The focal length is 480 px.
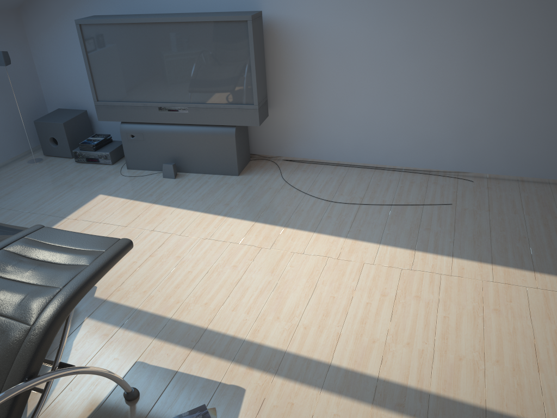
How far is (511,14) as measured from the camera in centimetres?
371

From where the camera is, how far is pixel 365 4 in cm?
402

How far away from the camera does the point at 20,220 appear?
409 centimetres

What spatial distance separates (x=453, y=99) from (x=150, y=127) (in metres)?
2.80

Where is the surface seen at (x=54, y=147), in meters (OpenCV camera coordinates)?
(-2.47, -0.68, 5.31)

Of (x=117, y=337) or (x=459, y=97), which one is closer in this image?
(x=117, y=337)

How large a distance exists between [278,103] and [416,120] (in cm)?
131

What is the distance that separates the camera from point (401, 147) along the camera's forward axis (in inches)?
177

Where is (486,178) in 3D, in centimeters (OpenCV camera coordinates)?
(187, -28, 435)

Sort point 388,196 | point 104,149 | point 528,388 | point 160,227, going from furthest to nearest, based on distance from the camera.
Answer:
point 104,149 → point 388,196 → point 160,227 → point 528,388

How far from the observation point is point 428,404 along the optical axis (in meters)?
2.26

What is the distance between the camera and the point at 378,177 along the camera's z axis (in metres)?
4.48

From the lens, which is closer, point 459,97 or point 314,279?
point 314,279

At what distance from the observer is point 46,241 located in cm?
242

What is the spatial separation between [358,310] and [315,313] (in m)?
0.26

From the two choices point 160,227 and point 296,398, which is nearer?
point 296,398

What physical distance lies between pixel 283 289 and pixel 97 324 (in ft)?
3.75

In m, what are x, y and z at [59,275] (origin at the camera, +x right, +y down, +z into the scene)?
(-0.96, 0.29, 2.12)

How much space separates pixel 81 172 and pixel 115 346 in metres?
2.77

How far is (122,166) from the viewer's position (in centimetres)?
503

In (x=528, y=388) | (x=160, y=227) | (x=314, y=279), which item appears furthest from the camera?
(x=160, y=227)

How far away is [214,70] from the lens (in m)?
4.29

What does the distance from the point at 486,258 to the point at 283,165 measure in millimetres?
2217
